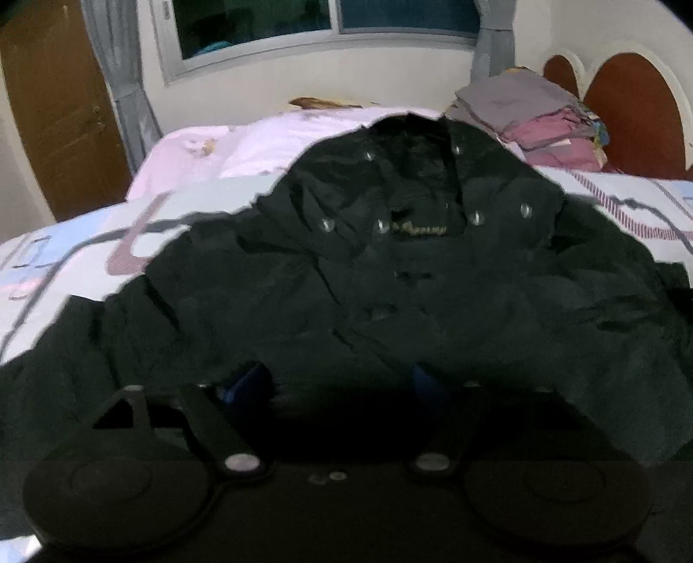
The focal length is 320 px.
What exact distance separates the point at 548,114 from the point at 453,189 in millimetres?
1096

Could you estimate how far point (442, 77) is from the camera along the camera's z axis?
1.339m

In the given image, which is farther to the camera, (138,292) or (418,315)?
(138,292)

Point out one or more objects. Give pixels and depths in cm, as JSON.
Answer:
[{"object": "pink pillow", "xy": [243, 147], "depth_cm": 55.2}, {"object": "large black padded jacket", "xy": [390, 295], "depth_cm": 18.6}]

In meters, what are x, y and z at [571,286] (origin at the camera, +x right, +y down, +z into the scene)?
(0.144, -0.006, 0.165)

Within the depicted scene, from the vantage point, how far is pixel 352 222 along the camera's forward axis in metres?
0.228

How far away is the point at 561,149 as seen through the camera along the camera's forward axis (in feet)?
2.924

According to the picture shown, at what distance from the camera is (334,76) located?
1321mm

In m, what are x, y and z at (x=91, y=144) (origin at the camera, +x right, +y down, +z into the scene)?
(-1.376, -0.831, 1.241)

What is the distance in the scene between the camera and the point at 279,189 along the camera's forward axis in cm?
25.9

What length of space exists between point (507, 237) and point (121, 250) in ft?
1.178

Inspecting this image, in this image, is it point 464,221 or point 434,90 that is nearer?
point 464,221

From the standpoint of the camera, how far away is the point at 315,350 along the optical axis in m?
0.151

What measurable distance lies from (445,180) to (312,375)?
8.63 inches

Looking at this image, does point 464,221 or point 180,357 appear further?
point 464,221

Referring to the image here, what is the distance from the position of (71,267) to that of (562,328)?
17.75 inches

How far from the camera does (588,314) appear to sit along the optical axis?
0.150m

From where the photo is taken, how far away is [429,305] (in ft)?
0.585
